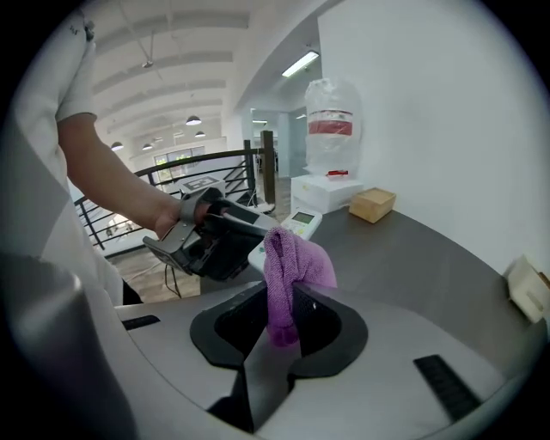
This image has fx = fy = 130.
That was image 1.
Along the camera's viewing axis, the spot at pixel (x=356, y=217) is 46 cm out.
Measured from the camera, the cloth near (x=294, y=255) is 10 cm away.
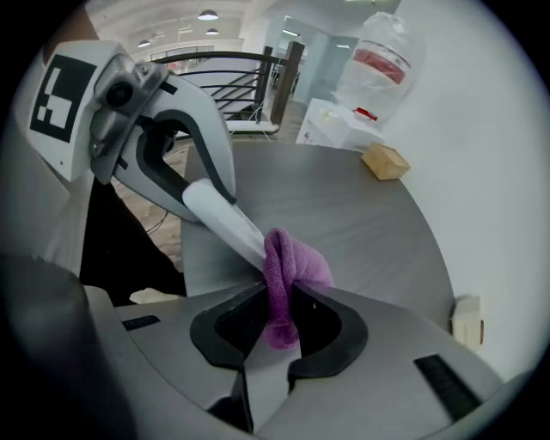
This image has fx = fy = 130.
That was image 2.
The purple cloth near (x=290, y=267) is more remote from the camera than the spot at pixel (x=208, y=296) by 4 cm.
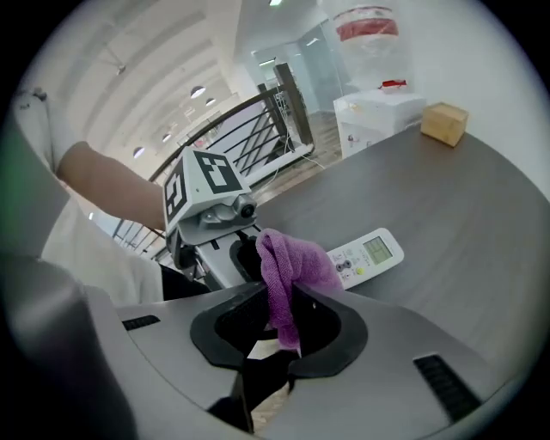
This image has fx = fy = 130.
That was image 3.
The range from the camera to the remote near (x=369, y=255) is 14 cm.
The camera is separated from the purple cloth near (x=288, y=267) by 10 cm.
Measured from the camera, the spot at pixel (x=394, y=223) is 15 cm away.
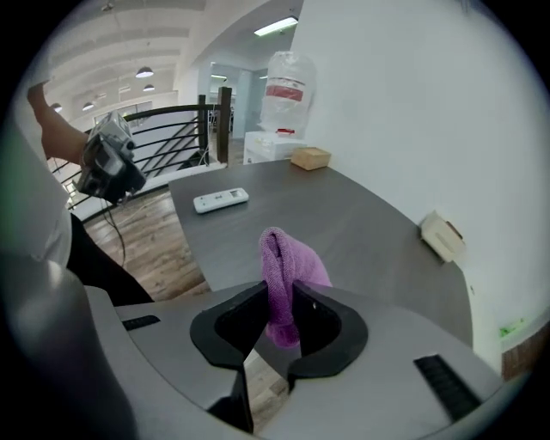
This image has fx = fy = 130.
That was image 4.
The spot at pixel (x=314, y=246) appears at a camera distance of 27 cm.
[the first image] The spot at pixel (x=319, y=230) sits 40 cm from the camera.
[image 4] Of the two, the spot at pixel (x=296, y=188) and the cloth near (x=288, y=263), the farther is the spot at pixel (x=296, y=188).
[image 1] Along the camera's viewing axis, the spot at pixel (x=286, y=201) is 281 cm out.
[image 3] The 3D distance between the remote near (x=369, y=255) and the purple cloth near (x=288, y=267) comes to 11 cm.
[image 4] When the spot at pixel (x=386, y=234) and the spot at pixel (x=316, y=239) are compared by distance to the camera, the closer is the spot at pixel (x=316, y=239).
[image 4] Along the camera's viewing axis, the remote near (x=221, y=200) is 29 cm out.
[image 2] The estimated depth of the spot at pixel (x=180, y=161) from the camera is 126 cm.
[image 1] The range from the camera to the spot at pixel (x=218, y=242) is 15 cm.
